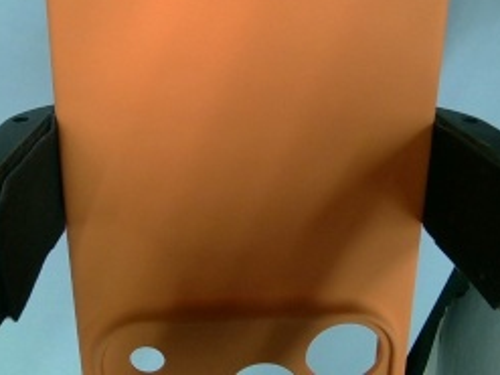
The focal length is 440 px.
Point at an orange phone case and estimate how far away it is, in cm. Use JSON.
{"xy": [245, 45], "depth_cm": 7.9}
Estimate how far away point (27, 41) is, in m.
0.178
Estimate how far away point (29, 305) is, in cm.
19.3
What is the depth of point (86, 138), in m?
0.084
